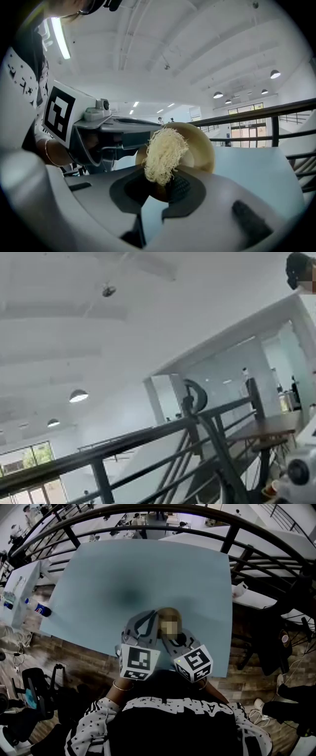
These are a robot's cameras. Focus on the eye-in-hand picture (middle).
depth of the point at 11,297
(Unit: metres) 2.594 metres
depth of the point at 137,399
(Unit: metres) 5.174 metres
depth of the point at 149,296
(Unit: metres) 4.408 metres
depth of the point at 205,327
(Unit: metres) 3.922 metres
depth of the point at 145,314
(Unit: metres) 4.557 metres
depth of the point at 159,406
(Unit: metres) 5.091 metres
